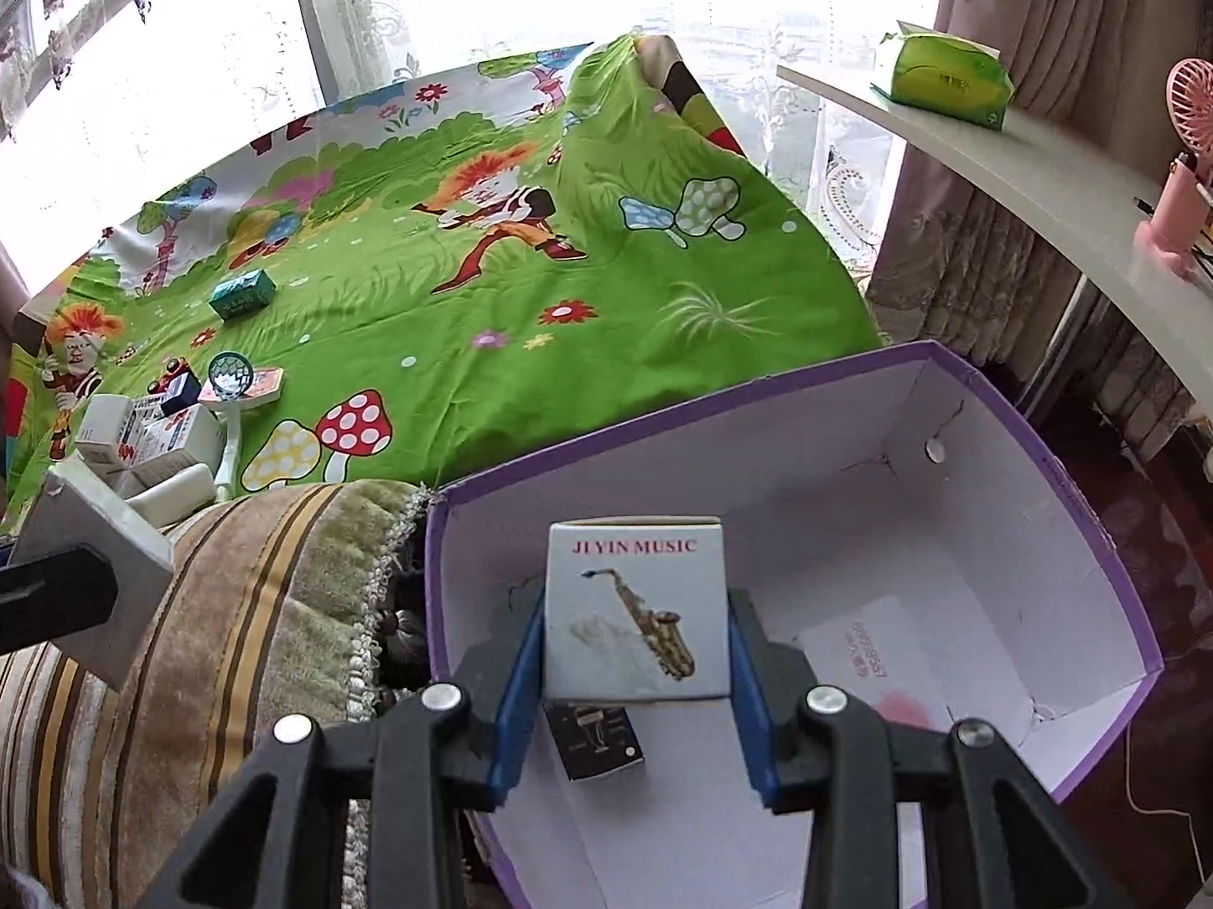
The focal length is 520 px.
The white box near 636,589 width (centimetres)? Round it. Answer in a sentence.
A grasp on the white box near 636,589 requires a jaw opening of about 4 cm.
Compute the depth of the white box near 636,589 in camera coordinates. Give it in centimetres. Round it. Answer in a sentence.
Along the camera's viewing axis, the white box near 636,589 is 11 cm out.
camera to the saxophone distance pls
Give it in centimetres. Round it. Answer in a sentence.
In camera coordinates, the saxophone has a depth of 10 cm.
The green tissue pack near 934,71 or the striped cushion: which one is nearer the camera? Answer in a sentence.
Of the green tissue pack near 934,71 and the striped cushion, the one in front from the camera's view is the striped cushion.
